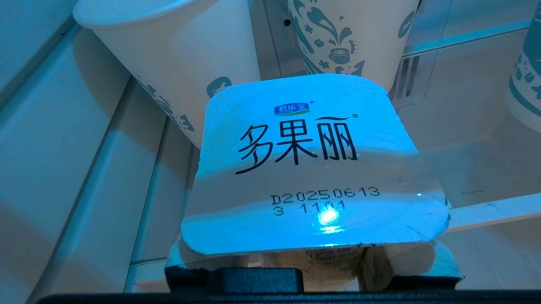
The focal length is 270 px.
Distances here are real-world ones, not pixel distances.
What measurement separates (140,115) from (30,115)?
9.6 centimetres

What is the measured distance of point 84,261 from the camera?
16.1 cm

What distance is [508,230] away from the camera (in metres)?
0.23

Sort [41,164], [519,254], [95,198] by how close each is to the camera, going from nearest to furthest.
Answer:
1. [41,164]
2. [95,198]
3. [519,254]

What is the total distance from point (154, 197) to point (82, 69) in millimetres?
112

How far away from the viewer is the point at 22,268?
129 millimetres

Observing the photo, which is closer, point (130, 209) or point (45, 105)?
point (45, 105)

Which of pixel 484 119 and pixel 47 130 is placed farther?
pixel 484 119

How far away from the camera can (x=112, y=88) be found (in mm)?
213

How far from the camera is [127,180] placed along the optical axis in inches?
8.25

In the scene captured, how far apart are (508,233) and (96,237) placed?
1.029 ft

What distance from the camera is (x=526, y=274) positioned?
0.21 m

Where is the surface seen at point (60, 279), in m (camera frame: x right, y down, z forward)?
(-0.113, 0.068, 0.146)

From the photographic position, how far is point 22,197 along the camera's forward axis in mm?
136

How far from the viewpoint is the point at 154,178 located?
24.4 centimetres

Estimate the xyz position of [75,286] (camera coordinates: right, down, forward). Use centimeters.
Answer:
(-10.9, 7.5, 15.3)

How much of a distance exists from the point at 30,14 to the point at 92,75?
4.6cm
